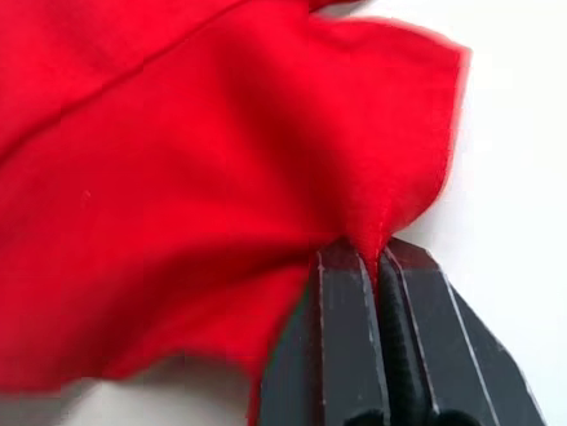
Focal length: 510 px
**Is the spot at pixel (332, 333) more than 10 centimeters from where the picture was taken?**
No.

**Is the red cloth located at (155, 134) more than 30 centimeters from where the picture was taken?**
No.

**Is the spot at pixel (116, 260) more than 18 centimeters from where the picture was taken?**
No.

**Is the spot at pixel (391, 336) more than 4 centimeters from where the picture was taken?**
Yes.

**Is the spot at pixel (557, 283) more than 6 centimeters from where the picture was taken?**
Yes.

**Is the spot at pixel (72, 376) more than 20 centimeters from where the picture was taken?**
No.

